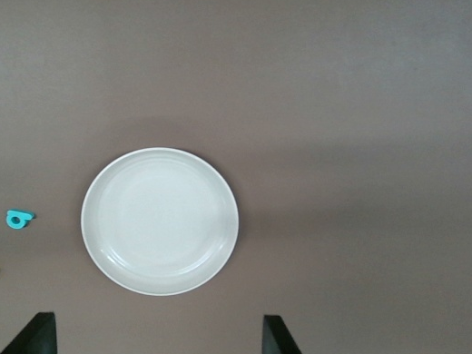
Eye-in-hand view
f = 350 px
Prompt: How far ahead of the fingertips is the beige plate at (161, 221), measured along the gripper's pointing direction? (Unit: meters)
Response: 0.304

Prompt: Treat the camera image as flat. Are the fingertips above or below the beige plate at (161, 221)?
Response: below

